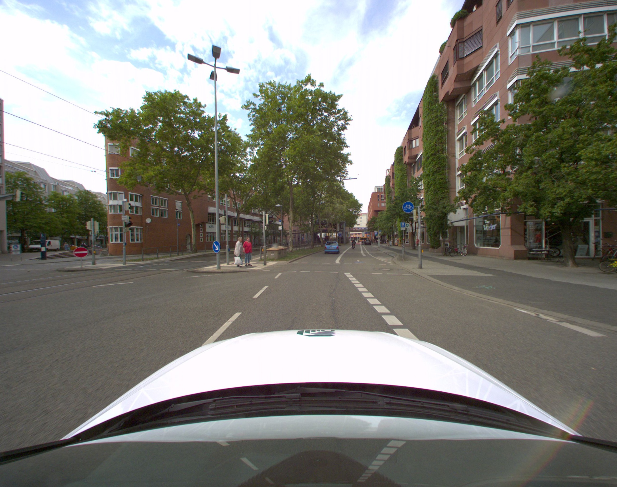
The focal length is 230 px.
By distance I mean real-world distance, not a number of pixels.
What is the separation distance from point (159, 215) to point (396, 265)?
39455 millimetres

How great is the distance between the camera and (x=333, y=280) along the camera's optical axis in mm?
8654

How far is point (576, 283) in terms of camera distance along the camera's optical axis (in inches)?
315

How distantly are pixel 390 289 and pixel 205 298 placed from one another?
5.40 m

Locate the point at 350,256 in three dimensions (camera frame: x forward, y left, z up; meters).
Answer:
(21.56, -3.49, -1.30)

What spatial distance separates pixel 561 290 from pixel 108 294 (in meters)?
13.2

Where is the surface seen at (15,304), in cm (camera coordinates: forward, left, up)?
(588, 756, -157)

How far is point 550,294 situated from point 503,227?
12.5m

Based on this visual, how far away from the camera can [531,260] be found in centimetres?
1447

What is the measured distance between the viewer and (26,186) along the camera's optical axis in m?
38.5

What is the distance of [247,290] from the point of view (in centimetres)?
710

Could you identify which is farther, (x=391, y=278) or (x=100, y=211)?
(x=100, y=211)

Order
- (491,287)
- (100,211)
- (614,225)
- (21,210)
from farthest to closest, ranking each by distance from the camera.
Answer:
(100,211)
(21,210)
(614,225)
(491,287)

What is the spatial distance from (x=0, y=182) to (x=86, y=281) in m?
38.7

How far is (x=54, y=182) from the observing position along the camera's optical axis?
60654 mm

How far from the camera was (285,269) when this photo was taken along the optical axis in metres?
12.3

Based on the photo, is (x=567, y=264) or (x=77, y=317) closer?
(x=77, y=317)

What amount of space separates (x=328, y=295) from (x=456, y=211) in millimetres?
17529

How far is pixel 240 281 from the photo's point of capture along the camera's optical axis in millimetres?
8653

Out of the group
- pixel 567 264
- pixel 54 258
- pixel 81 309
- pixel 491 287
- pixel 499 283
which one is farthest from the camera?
pixel 54 258

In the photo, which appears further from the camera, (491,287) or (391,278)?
(391,278)

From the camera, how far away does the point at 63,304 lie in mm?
5821

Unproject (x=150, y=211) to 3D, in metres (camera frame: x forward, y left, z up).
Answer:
(36.61, 25.77, 4.76)
